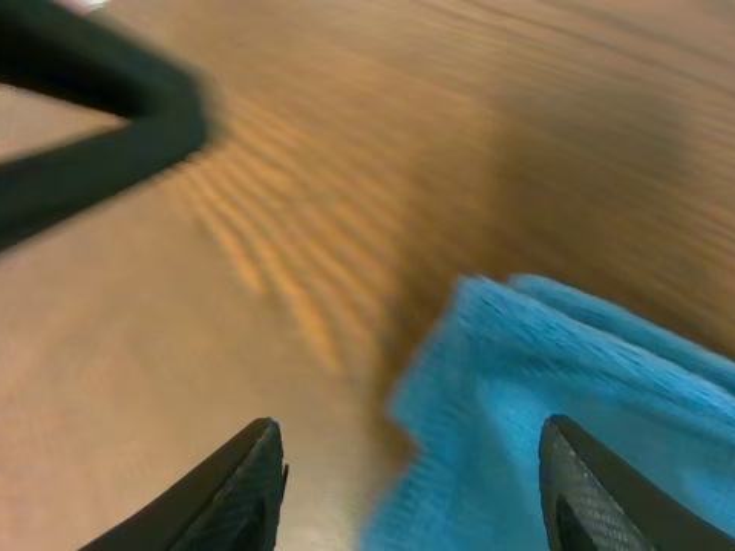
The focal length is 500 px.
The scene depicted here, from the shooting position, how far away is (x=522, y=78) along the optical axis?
23.7 centimetres

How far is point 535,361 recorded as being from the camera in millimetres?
164

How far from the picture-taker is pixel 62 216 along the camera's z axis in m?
0.078

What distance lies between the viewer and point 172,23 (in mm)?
427

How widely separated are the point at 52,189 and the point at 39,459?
0.716 ft

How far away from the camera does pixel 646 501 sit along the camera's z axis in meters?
0.060

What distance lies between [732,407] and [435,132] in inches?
6.66

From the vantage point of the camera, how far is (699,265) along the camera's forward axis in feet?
0.531

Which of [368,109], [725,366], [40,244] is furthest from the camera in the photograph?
[40,244]

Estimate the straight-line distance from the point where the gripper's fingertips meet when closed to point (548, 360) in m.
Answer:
0.085

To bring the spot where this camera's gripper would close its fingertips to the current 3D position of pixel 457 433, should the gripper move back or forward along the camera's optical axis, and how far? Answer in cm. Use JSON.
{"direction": "forward", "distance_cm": 7.1}

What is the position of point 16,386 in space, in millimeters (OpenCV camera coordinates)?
(-183, 58, 273)

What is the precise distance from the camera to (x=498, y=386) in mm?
167

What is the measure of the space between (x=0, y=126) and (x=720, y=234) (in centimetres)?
53.9

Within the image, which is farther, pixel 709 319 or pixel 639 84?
pixel 639 84

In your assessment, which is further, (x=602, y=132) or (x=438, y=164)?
(x=438, y=164)

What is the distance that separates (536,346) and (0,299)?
32.2 centimetres

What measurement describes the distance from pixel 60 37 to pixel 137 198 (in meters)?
0.253

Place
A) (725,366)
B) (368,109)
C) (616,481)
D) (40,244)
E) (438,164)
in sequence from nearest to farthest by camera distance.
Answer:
(616,481)
(725,366)
(438,164)
(368,109)
(40,244)

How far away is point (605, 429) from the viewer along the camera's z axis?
148 millimetres

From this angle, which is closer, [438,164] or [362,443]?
[362,443]

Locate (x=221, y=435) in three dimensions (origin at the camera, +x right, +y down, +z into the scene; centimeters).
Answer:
(-5.9, 6.5, 20.7)

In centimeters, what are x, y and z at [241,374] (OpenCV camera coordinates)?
(-5.4, 4.2, 21.8)

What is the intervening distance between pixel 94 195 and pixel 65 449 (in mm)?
205

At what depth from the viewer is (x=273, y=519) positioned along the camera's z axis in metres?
0.092

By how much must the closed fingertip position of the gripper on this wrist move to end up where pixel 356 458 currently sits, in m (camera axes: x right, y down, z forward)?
(-0.011, 0.031, 0.084)

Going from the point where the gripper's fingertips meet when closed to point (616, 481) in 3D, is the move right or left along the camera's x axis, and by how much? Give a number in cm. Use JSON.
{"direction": "right", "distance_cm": 2.7}
